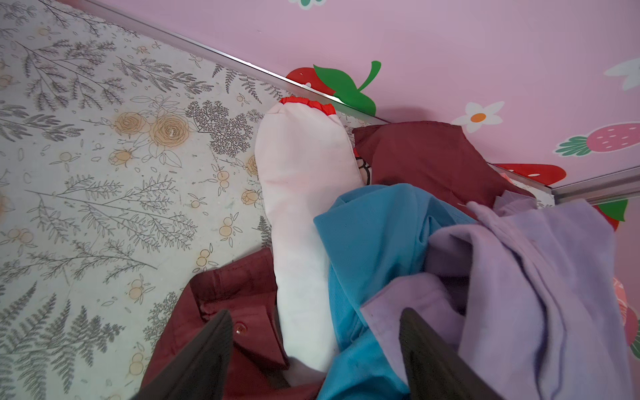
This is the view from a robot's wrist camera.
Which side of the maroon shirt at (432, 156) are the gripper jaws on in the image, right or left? Left.
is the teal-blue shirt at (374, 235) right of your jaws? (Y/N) Y.
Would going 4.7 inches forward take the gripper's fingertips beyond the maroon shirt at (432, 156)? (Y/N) N.
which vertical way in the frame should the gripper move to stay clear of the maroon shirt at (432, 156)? Down.
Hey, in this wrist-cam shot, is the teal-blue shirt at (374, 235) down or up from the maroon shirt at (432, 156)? Down.
